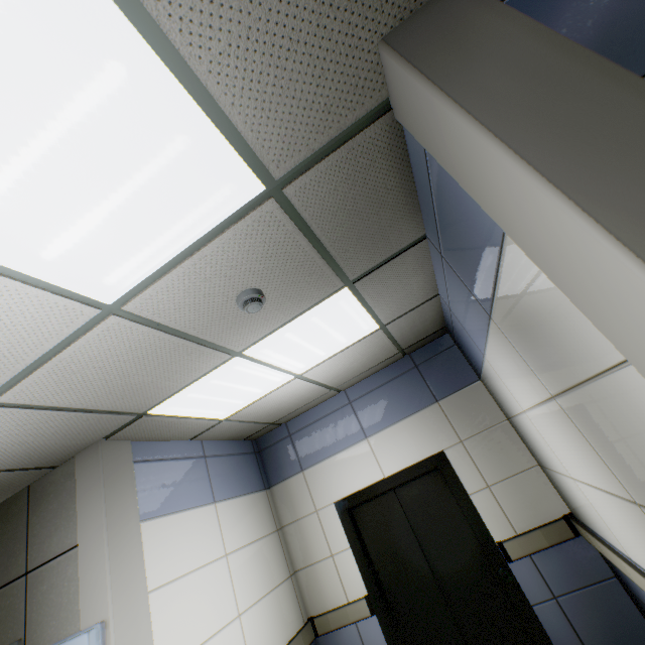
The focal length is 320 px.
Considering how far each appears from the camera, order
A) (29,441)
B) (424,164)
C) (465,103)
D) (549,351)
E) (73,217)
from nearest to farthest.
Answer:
(465,103) → (73,217) → (549,351) → (424,164) → (29,441)

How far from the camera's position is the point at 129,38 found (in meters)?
0.85

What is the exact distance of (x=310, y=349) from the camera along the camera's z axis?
2.90 meters

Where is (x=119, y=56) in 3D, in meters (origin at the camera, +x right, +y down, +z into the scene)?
(-0.55, -0.72, 0.87)

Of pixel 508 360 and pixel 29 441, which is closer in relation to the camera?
pixel 508 360

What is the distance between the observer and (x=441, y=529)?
361 cm

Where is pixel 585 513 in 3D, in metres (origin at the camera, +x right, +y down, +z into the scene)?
(2.06, 1.50, 2.53)

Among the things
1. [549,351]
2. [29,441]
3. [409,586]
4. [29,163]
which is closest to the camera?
[29,163]

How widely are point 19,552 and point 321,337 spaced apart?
314 centimetres

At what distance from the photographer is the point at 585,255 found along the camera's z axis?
28.2 inches

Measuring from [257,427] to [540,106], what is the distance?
4.22 m

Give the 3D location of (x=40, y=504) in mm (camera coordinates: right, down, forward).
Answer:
(-2453, 1584, 2809)

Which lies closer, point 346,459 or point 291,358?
point 291,358

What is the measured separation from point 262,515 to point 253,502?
8.0 inches

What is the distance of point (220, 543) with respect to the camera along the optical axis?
3.26 meters

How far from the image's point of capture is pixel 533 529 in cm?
318

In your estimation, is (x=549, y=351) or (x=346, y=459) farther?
(x=346, y=459)

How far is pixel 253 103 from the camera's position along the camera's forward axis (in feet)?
3.58

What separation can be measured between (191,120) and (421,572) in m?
4.50

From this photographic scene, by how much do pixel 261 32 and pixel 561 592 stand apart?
4613 millimetres

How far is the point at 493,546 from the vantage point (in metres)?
3.27

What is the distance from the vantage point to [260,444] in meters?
4.69

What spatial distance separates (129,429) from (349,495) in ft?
8.56
